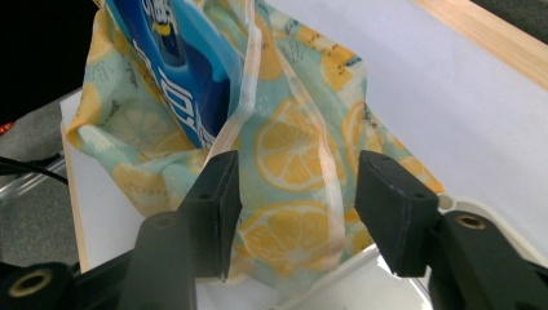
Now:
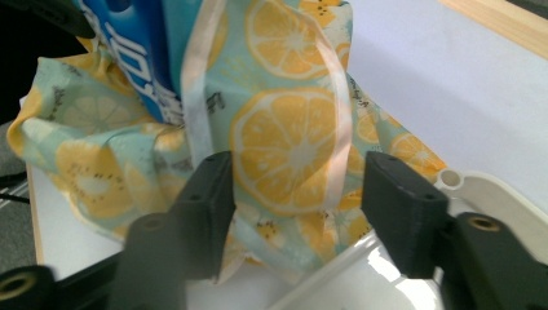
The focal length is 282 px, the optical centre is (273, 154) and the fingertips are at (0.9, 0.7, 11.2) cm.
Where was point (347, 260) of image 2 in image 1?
[349, 267]
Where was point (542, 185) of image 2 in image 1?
[529, 212]
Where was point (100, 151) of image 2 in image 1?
[155, 179]
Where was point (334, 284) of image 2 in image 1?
[336, 288]
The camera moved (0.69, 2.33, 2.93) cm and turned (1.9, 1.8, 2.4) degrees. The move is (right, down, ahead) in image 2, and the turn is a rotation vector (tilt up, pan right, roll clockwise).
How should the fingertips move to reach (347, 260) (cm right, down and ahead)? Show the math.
Same point in image 1: (349, 267)
Lens distortion: small
With the camera's turn undone = (349, 267) rotated by (-1.9, -1.8, -2.4) degrees = (345, 274)
Parallax in y = 274 − 260 = 14 px
Pixels from centre = 274 − 154 = 120 px
Depth = (focal length × move down − pixels from centre × move ahead) / parallax = (282 × 2.33 − 120 × 2.93) / 14 = (657.06 − 351.6) / 14 = 305.46 / 14 = 21.8 cm
Right of the camera = (x − centre x) × depth / focal length = (347 − 273) × 21.8 / 282 = 5.7 cm
Down from the camera = (y − centre y) × depth / focal length = (260 − 154) × 21.8 / 282 = 8.2 cm
Offset = (right, down, depth) − fingertips = (5.7, 8.2, 21.8) − (0.9, 0.7, 11.2) = (4.8, 7.5, 10.6) cm
Would closing now pinch that exact spot? no
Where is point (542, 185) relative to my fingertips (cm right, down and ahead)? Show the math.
Same point in image 1: (529, 212)
Lens distortion: small
With the camera's turn undone = (529, 212) rotated by (-1.9, -1.8, -2.4) degrees = (517, 210)
Parallax in x = 517 − 542 = -25 px
Pixels from centre = 517 − 273 = 244 px
Depth = (focal length × move right − pixels from centre × move ahead) / parallax = (282 × 0.69 − 244 × 2.93) / (-25) = (194.58 − 714.92) / (-25) = -520.34 / (-25) = 20.8 cm
Right of the camera ≈ 20.0 cm
Down from the camera ≈ 2.3 cm
Offset = (right, down, depth) − fingertips = (20.0, 2.3, 20.8) − (0.9, 0.7, 11.2) = (19.1, 1.6, 9.6) cm
Would closing now pinch that exact spot? no
